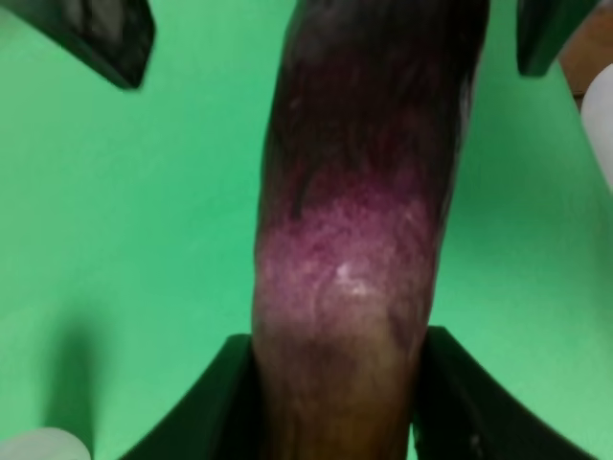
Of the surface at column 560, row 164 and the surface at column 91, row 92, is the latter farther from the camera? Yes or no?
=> yes
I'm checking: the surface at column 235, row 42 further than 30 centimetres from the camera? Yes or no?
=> yes
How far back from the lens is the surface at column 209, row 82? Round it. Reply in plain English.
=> Roughly 38 centimetres.
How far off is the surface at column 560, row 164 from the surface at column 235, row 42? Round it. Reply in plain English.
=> It comes to 21 centimetres.
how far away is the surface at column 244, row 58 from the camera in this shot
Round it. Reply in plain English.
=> Maybe 37 centimetres.
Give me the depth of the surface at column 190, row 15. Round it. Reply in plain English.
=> It's about 39 centimetres away.
